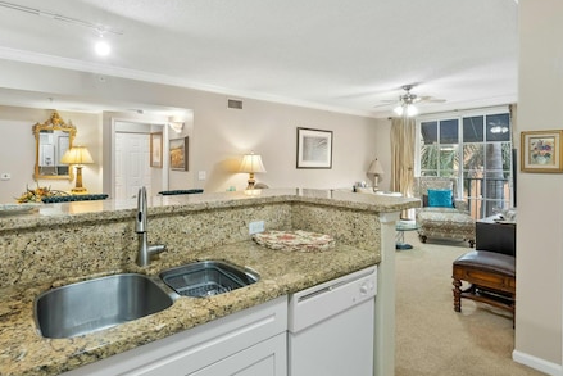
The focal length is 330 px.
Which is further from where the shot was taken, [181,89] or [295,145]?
[295,145]

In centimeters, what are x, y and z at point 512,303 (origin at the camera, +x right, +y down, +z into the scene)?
(198, 99, 320)

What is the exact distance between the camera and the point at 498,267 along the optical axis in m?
3.07

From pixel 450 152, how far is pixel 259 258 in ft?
21.1

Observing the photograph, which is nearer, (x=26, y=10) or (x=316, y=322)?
(x=316, y=322)

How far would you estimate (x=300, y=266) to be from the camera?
1519mm

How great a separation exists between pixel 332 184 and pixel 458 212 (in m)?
2.23

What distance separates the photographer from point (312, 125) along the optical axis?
6441 millimetres

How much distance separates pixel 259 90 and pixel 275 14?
2694 millimetres

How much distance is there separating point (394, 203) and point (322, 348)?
2.68ft

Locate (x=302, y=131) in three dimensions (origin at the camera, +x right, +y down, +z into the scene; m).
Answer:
(0.35, -1.07, 6.23)

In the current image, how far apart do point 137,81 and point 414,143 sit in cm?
573

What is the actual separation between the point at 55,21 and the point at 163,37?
34.4 inches

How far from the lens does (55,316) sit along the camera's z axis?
1.20m

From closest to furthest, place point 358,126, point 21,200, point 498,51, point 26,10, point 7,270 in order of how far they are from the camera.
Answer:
point 7,270, point 26,10, point 21,200, point 498,51, point 358,126

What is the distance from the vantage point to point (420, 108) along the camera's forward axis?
6807 mm

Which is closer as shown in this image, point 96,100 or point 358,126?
point 96,100

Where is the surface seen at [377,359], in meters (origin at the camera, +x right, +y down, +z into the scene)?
(0.49, 0.89, 1.86)

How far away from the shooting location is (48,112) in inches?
195

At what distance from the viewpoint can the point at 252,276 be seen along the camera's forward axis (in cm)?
142

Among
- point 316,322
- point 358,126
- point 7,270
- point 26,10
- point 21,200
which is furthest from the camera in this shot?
point 358,126

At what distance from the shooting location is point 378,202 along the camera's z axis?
1.87 m

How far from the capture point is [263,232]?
6.54 feet
